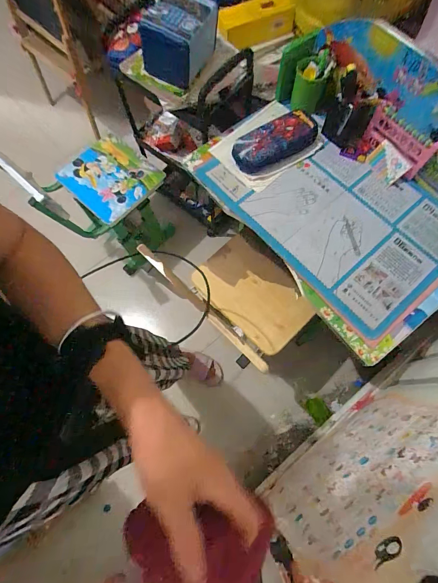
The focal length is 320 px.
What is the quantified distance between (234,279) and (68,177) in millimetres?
686

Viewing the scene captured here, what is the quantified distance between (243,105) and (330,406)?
3.410ft

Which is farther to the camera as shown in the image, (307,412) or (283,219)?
(307,412)

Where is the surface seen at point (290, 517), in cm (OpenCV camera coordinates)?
(12.5, 39.5, 55.2)

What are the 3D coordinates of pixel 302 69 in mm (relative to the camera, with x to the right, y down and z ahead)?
(216, -577, 819)

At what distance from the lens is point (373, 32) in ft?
2.06

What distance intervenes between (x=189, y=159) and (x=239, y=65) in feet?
0.85

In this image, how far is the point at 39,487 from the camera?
332 millimetres

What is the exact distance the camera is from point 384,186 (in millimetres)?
802

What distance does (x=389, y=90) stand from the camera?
73.4 cm

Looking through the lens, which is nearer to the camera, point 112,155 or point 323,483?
point 323,483

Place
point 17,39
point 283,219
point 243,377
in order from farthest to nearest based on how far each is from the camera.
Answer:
point 17,39, point 243,377, point 283,219

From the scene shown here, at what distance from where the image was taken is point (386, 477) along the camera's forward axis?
0.46 metres

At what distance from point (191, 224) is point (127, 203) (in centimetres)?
39.4

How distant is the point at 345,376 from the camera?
117.2 centimetres

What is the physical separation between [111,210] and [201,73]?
19.27 inches

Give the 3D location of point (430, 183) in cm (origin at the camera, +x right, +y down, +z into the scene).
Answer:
(50.8, -26.0, 75.7)

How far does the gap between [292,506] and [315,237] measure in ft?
1.81

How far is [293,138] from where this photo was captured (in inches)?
31.93

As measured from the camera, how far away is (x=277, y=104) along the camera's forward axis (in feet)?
2.85

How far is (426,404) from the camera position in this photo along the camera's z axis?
0.56 m

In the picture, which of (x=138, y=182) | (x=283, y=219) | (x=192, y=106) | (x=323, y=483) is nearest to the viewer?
(x=323, y=483)

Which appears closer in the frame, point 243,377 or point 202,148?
point 202,148
